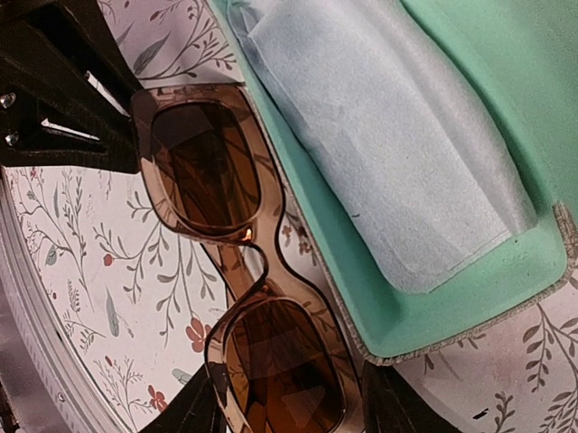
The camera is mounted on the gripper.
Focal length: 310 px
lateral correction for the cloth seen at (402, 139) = Right.
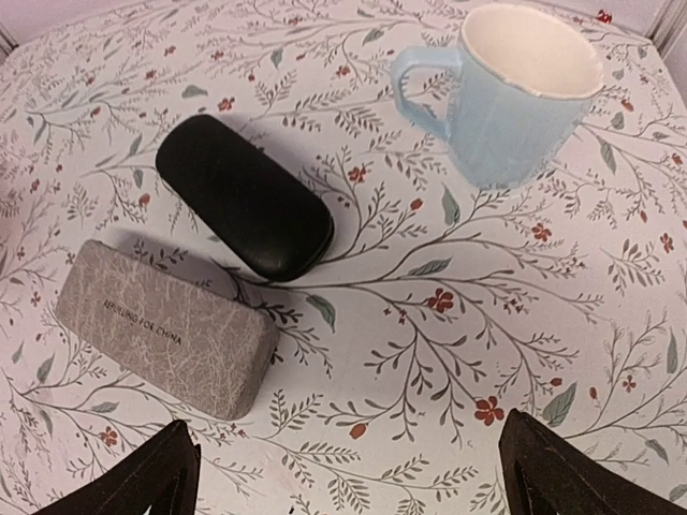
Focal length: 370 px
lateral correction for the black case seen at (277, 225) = Left.
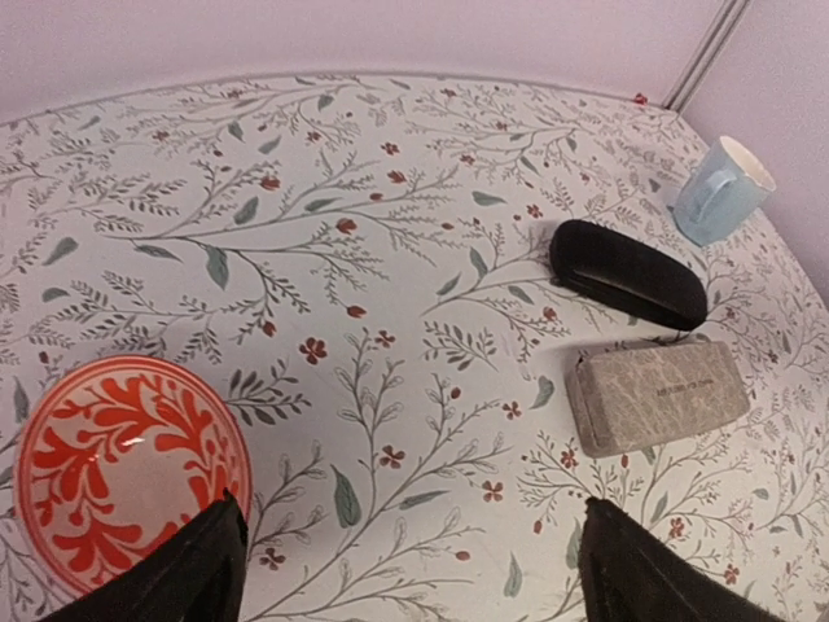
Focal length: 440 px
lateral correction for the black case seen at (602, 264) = Right.
